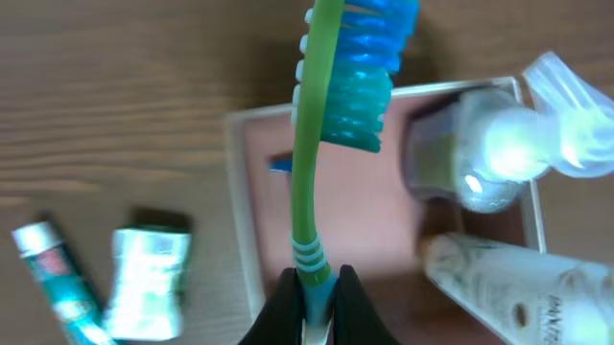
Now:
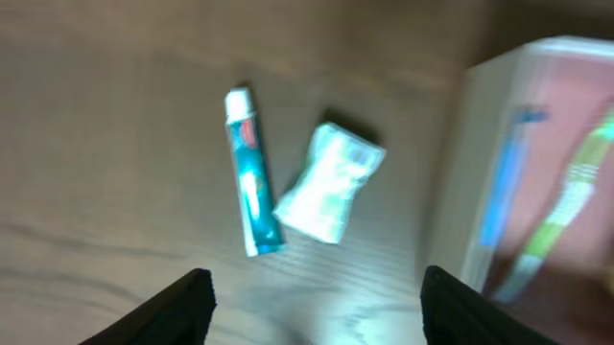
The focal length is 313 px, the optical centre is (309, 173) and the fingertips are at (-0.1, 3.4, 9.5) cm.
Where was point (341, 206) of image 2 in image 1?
[164, 300]
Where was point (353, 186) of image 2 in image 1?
[169, 276]
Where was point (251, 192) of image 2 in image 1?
[74, 316]
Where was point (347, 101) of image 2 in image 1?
[149, 197]
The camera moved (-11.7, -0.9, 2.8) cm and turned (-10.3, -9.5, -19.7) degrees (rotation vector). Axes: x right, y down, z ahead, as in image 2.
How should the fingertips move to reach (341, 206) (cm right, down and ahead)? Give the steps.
In image 1: (164, 300)
Lens distortion: small
Corrected for the turn = (164, 300) rotated by (10.3, 9.5, 19.7) degrees = (206, 192)
Parallax in x = 206 − 341 = -135 px
Pixels from centre = 206 − 309 = -103 px
Depth = (focal length × move right − pixels from centre × move ahead) ÷ parallax = (313 × (-11.7) − (-103) × 2.8) ÷ (-135) = (-3662.1 − (-288.4)) ÷ (-135) = -3373.7 ÷ (-135) = 25.0 cm
Right of the camera = (x − centre x) × depth ÷ focal length = (341 − 309) × 25.0 ÷ 313 = 2.6 cm
Down from the camera = (y − centre y) × depth ÷ focal length = (206 − 173) × 25.0 ÷ 313 = 2.6 cm
From the fingertips = (right, down, depth) − fingertips = (2.6, 2.6, 25.0) − (-0.1, 3.4, 9.5) = (2.7, -0.8, 15.5) cm
Would closing now pinch that exact spot? no
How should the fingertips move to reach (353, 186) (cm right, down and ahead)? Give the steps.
In image 1: (169, 276)
Lens distortion: small
Corrected for the turn = (169, 276) rotated by (10.3, 9.5, 19.7) degrees = (215, 174)
Parallax in x = 215 − 353 = -138 px
Pixels from centre = 215 − 309 = -94 px
Depth = (focal length × move right − pixels from centre × move ahead) ÷ parallax = (313 × (-11.7) − (-94) × 2.8) ÷ (-138) = (-3662.1 − (-263.2)) ÷ (-138) = -3398.9 ÷ (-138) = 24.6 cm
Right of the camera = (x − centre x) × depth ÷ focal length = (353 − 309) × 24.6 ÷ 313 = 3.5 cm
Down from the camera = (y − centre y) × depth ÷ focal length = (186 − 173) × 24.6 ÷ 313 = 1.0 cm
From the fingertips = (right, down, depth) − fingertips = (3.5, 1.0, 24.6) − (-0.1, 3.4, 9.5) = (3.6, -2.4, 15.1) cm
Would closing now pinch that exact spot? no
